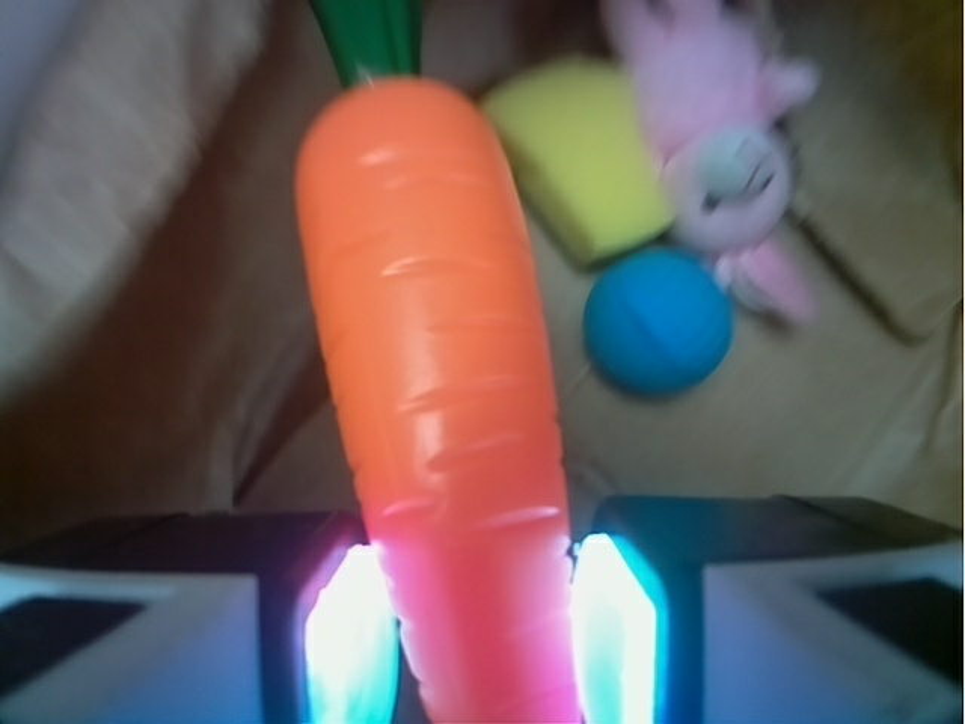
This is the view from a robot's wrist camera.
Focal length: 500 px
[request] From the camera's view, is it untrue that the pink plush bunny at pixel (x=709, y=86) is not to the left of the yellow sponge wedge at pixel (x=564, y=116)?
[reply] no
[request] Suppose something hits the pink plush bunny at pixel (x=709, y=86) on the side opposite the yellow sponge wedge at pixel (x=564, y=116). Does the pink plush bunny at pixel (x=709, y=86) move right or left in the image?
[reply] left
[request] Relative to the blue ball at pixel (x=658, y=317), is the camera's pointing error a leftward one?
[reply] yes
